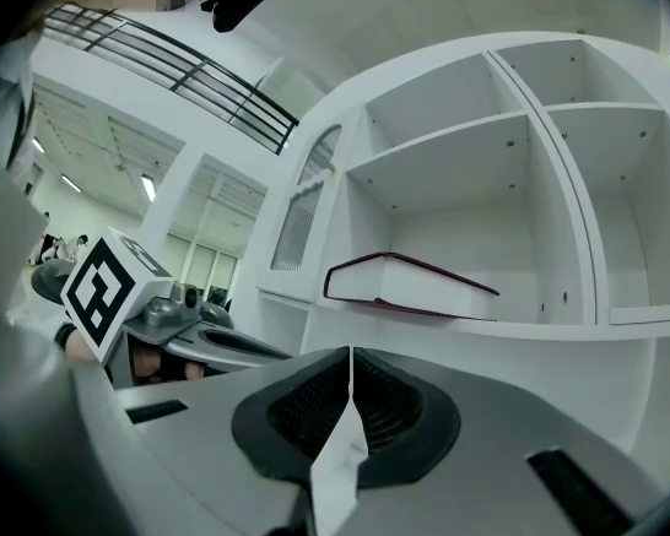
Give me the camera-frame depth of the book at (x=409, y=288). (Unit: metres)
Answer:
approx. 0.16 metres
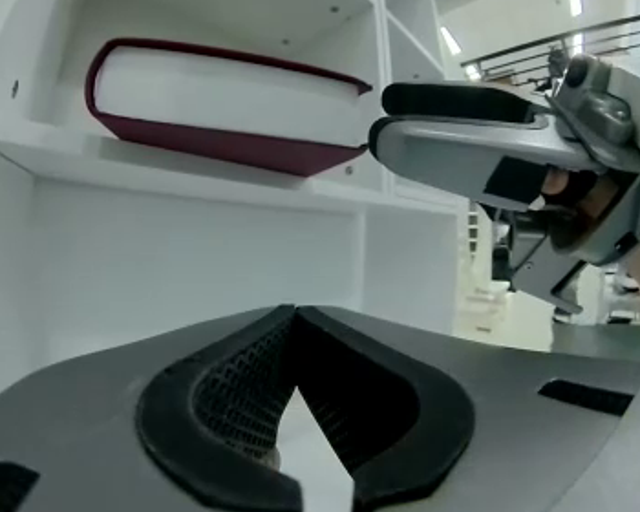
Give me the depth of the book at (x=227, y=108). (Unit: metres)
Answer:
approx. 0.12 metres
